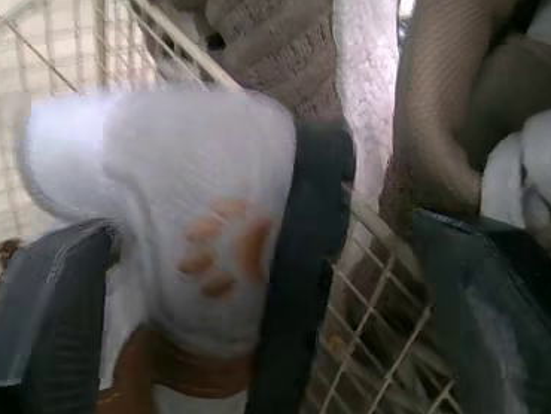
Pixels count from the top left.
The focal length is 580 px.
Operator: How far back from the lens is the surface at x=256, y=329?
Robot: 11 cm
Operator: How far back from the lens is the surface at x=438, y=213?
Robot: 11 cm
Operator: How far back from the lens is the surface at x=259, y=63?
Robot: 18 cm
